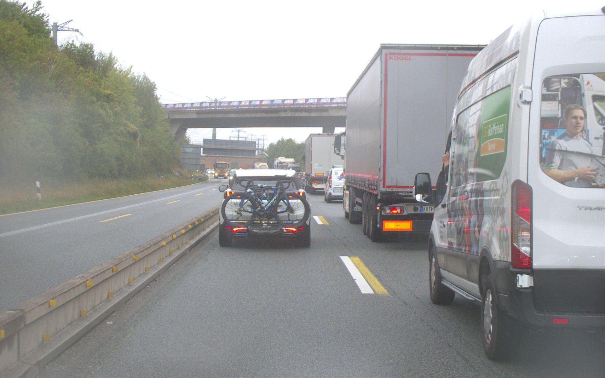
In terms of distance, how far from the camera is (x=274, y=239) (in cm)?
2033

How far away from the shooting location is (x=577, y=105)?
755cm

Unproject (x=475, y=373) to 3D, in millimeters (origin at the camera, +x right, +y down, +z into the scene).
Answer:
(1347, 1437, 8300)

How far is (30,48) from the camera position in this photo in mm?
66060

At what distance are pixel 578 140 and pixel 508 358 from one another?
178cm

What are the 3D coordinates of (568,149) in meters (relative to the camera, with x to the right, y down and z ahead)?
(1.87, -0.25, 7.52)

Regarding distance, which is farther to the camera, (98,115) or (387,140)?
(98,115)

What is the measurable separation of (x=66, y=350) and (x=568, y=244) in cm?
383

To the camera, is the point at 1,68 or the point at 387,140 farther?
the point at 1,68

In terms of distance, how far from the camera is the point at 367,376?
8155 millimetres

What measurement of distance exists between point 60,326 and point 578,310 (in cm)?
393

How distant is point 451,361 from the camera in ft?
28.8

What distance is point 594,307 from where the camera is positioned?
7449 mm

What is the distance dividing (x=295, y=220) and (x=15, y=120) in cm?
3229

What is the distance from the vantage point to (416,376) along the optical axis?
8155 mm

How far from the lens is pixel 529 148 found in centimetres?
763

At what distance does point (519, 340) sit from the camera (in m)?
7.49

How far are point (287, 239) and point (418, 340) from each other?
11.3 metres

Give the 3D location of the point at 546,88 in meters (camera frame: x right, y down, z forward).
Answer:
(1.73, -0.68, 7.57)

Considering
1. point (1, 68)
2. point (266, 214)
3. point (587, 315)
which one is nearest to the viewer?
point (587, 315)

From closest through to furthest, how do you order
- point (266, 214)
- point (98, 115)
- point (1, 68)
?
point (266, 214)
point (1, 68)
point (98, 115)

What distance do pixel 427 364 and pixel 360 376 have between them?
30.5 inches
